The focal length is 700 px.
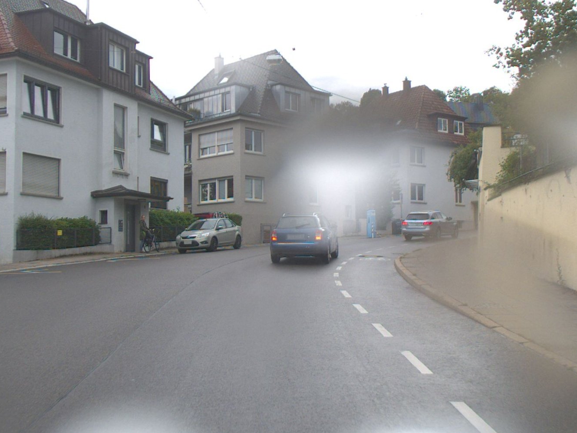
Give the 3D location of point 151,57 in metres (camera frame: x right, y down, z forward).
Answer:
(-7.51, -8.26, 38.06)

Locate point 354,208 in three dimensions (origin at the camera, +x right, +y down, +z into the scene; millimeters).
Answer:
(5028, -558, 53753)

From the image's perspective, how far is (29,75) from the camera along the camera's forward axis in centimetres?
2828

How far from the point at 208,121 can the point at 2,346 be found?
39945 mm

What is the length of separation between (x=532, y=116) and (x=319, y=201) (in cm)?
3583

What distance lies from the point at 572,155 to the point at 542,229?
5.64 ft

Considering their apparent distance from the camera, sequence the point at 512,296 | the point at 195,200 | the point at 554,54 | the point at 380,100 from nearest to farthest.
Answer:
the point at 512,296
the point at 554,54
the point at 195,200
the point at 380,100

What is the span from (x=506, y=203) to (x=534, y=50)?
4.09m

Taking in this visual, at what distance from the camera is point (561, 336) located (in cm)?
868

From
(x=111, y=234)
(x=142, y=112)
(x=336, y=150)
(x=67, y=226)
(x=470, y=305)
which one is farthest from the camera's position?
(x=336, y=150)

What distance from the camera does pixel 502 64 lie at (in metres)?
15.2

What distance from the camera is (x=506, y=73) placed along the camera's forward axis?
56.0 feet

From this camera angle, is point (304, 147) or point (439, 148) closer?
point (304, 147)

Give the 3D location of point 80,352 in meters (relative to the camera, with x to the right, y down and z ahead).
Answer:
(-2.23, 1.39, 7.48)

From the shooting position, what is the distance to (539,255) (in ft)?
47.8

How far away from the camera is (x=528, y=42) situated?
15.4 meters

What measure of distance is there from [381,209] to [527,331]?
45.9 metres

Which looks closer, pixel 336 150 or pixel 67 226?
pixel 67 226

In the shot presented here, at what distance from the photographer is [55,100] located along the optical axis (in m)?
30.3

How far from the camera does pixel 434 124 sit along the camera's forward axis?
2427 inches

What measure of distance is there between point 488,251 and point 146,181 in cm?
2138

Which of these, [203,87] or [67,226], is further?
[203,87]

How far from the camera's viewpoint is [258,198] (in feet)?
152
